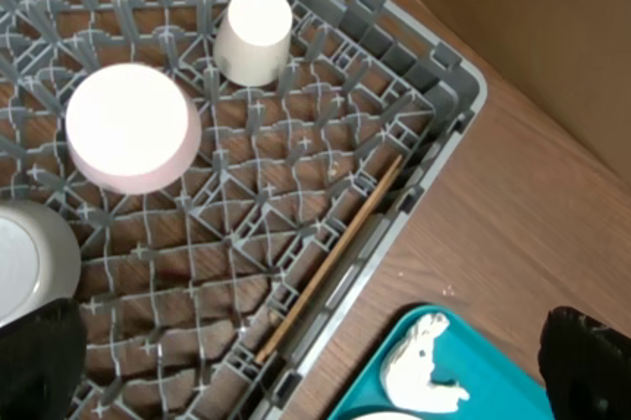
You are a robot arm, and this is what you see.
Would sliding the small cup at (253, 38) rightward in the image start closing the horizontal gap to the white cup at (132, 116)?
No.

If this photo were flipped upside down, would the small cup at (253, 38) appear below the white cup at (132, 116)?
Yes.

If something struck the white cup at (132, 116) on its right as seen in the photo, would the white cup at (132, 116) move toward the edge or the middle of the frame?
The edge.

